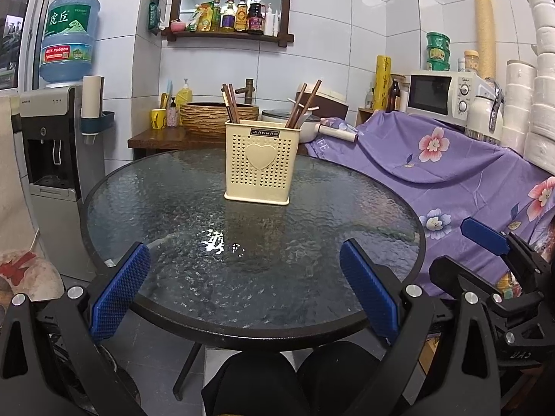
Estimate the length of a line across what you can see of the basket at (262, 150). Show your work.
Real size ≈ 13.1 cm
Edges: (226, 158), (293, 165)
Size in pixels = sqrt((293 - 226)^2 + (165 - 158)^2) = 67 px
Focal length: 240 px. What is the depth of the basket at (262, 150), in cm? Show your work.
Depth = focal length * real size / size in pixels = 240 * 13.1 / 67 = 46.9 cm
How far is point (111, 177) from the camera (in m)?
0.540
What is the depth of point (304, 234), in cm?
38.2
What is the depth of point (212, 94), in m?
1.352
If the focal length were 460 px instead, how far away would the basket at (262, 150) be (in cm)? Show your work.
Depth = focal length * real size / size in pixels = 460 * 13.1 / 67 = 89.9 cm
